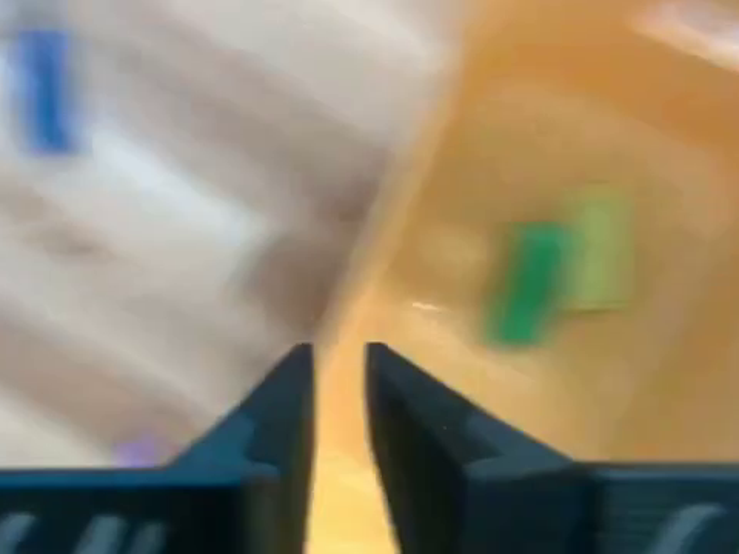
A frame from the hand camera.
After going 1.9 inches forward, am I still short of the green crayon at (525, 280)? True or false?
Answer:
True
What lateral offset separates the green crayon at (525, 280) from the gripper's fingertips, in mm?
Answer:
Relative to the jaws, the side-to-side position of the green crayon at (525, 280) is 83 millimetres right.
